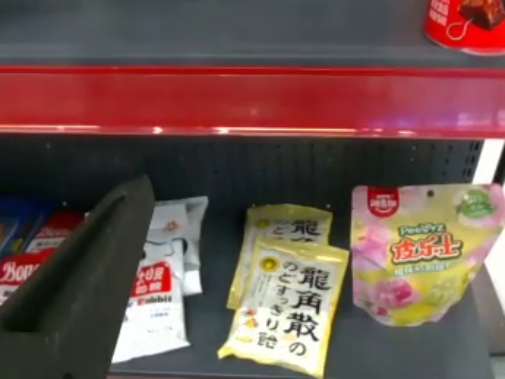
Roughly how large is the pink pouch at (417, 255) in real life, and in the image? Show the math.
Real size ≈ 15.9 cm
Endpoints: (352, 257), (488, 253)
Size in the image = √((488 − 352)² + (257 − 253)²) = 136 px
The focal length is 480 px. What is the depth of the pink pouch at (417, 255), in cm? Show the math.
Distance = focal length × real size / size in the image = 480 × 15.9 / 136 = 56.1 cm
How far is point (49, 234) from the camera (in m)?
0.74
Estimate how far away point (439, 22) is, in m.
0.28
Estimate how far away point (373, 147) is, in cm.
71.7
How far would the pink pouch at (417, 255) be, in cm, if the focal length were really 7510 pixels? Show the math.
Distance = focal length × real size / size in the image = 7510 × 15.9 / 136 = 878.0 cm
